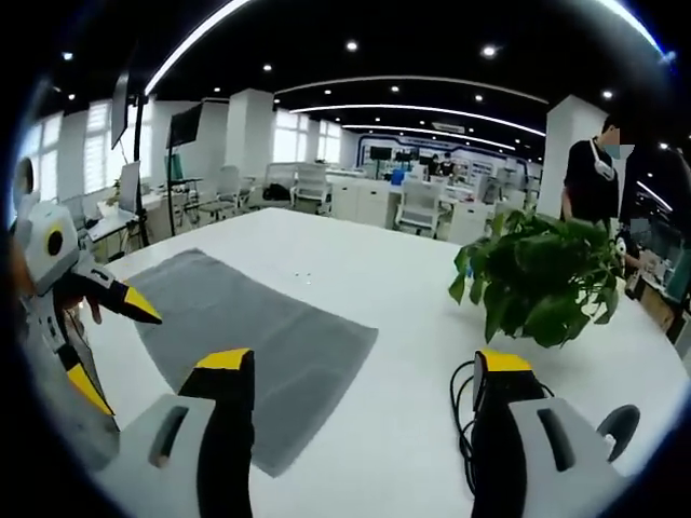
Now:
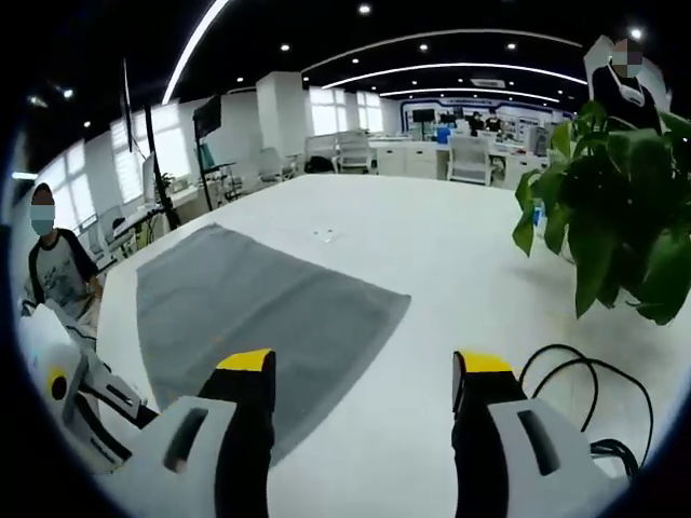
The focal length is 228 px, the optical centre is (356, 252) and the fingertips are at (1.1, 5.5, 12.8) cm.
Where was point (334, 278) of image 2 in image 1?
[319, 315]
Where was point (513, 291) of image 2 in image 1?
[449, 330]
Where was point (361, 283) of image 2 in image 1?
[339, 318]
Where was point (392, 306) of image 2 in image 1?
[364, 337]
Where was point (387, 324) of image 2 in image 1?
[361, 352]
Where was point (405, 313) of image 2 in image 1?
[374, 343]
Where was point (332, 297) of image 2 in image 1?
[320, 329]
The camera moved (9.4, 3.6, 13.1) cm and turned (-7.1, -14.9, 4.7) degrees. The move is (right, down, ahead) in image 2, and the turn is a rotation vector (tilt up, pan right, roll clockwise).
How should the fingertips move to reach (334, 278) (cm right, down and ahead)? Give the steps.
In image 1: (319, 315)
Lens distortion: small
With the camera's turn undone = (319, 315) rotated by (7.1, 14.9, -4.7) degrees = (383, 285)
Disparity in x = 383 - 334 = 49 px
Pixels from centre = 383 - 356 = 27 px
Depth = (focal length * move right - pixels from centre * move ahead) / disparity = (228 * 9.4 - 27 * 13.1) / 49 = (2143.2 - 353.7) / 49 = 1789.5 / 49 = 36.5 cm
Right of the camera = (x - centre x) * depth / focal length = (334 - 356) * 36.5 / 228 = -3.5 cm
Down from the camera = (y - centre y) * depth / focal length = (278 - 252) * 36.5 / 228 = 4.2 cm
Offset = (right, down, depth) - fingertips = (-3.5, 4.2, 36.5) - (1.1, 5.5, 12.8) = (-4.6, -1.3, 23.7) cm
Would closing now pinch that exact spot? no
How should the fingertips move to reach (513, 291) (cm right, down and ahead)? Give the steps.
In image 1: (449, 330)
Lens distortion: too large to triangulate
Depth: about 27.8 cm
Right of the camera: about 23.5 cm
Down from the camera: about 5.9 cm
Offset = (right, down, depth) - fingertips = (23.5, 5.9, 27.8) - (1.1, 5.5, 12.8) = (22.4, 0.4, 15.0) cm
Would closing now pinch that exact spot? no
